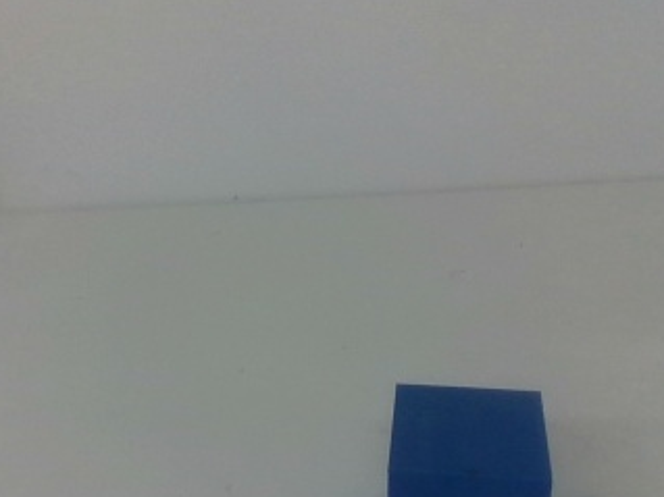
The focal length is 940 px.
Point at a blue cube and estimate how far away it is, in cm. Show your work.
Location: (467, 487)
Opposite edges: (387, 481), (549, 495)
Size in the image = sqrt((549 - 387)^2 + (495 - 481)^2) = 163 px
Real size ≈ 5.0 cm
Depth = focal length * real size / size in the image = 940 * 5.0 / 163 = 28.8 cm
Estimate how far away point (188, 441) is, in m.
0.416
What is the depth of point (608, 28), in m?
0.566
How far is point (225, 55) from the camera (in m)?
0.587
